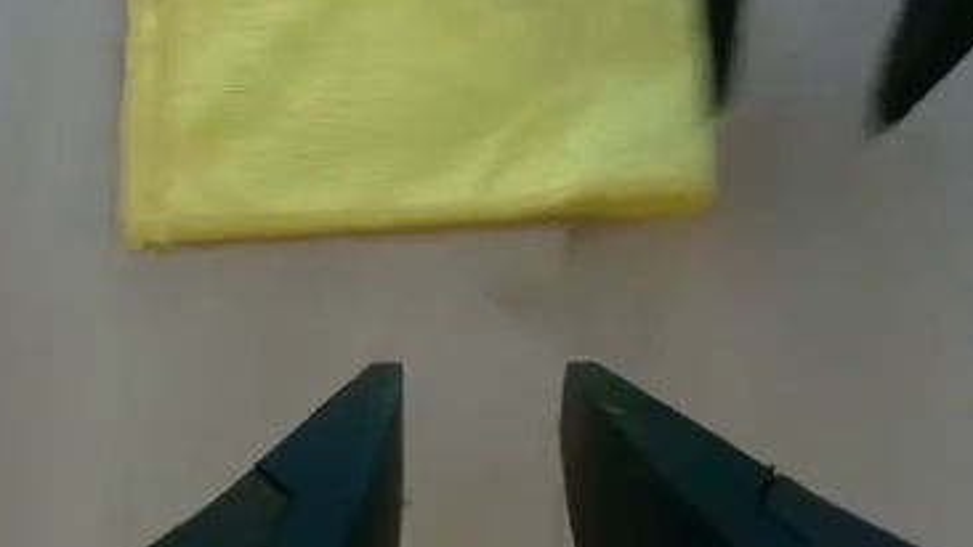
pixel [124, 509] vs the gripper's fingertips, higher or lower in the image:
Lower
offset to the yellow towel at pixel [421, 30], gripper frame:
Left: 0.004m; up: 0.031m; forward: 0.215m
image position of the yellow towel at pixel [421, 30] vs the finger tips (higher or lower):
Higher
